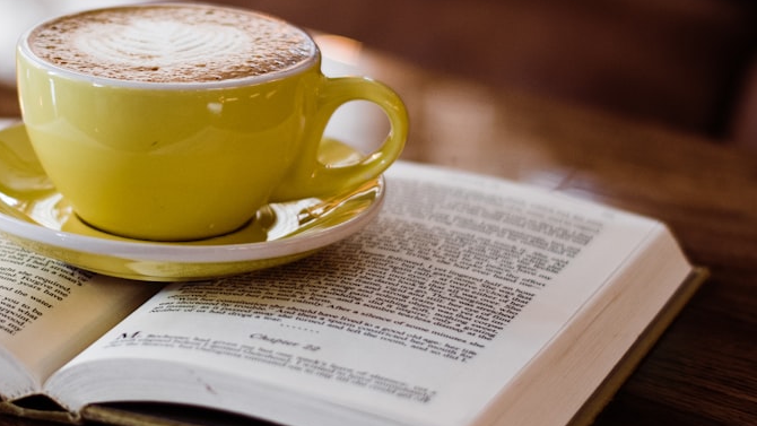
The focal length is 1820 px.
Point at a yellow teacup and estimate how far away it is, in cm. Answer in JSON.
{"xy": [186, 118], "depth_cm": 56.1}
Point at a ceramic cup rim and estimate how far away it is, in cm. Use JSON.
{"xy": [170, 84], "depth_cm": 55.9}
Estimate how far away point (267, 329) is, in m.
0.544
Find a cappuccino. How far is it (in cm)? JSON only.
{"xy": [172, 44], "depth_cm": 59.4}
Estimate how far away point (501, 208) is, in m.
0.636
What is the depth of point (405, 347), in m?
0.537
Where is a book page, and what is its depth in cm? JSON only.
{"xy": [398, 298], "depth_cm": 56.8}
